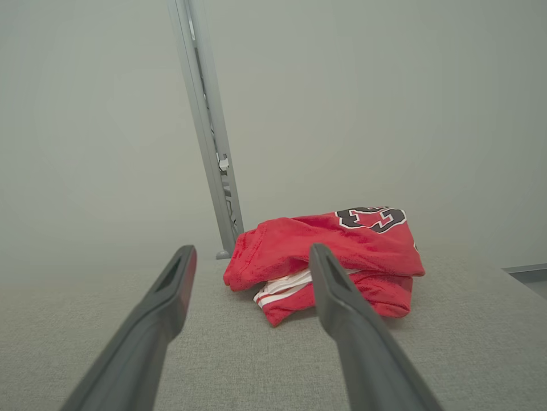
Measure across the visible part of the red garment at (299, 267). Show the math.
Physical size ≈ 21.7 cm
Edges: (225, 273), (419, 259)
Apparent size = √((419 − 225)² + (273 − 259)²) = 195 px
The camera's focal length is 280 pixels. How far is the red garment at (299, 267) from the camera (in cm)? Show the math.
Depth = focal length × physical size ÷ apparent size = 280 × 21.7 ÷ 195 = 31.2 cm
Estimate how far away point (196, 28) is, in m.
0.62
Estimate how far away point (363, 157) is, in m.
0.70
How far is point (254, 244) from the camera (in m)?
0.39
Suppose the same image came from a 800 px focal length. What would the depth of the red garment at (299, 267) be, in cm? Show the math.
Depth = focal length × physical size ÷ apparent size = 800 × 21.7 ÷ 195 = 89.0 cm
